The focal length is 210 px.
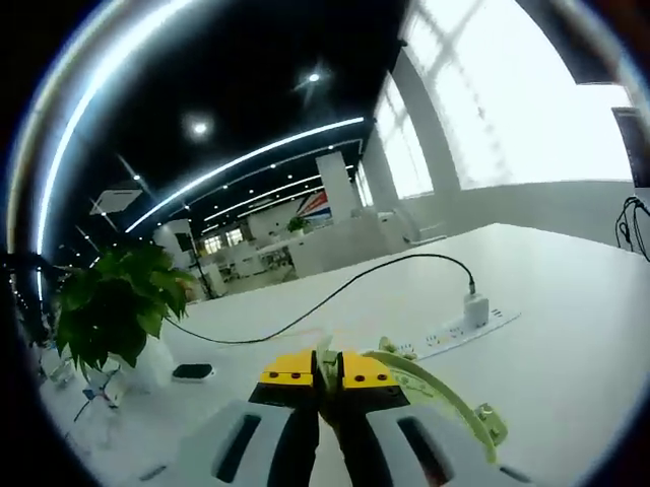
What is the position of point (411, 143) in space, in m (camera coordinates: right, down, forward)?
(0.982, -1.433, 2.476)

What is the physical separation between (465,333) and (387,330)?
0.144 metres

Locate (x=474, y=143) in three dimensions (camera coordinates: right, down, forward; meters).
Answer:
(1.060, -0.837, 1.263)

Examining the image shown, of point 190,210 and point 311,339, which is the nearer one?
point 311,339

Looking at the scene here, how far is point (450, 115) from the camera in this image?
1401 mm

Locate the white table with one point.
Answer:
(569,304)

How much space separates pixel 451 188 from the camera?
1.879 m

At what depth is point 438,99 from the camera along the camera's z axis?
1449 millimetres

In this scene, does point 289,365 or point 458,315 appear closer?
point 289,365

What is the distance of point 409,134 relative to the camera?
7.947 feet

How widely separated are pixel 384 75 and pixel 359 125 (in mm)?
1772

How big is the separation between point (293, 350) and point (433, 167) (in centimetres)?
237.4

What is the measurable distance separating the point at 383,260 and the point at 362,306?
37.6cm

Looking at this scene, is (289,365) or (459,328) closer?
(289,365)

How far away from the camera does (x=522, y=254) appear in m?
0.435

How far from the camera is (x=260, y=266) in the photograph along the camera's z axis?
444.4cm

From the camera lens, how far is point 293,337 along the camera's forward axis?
1.435 feet

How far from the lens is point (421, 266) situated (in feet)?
2.062
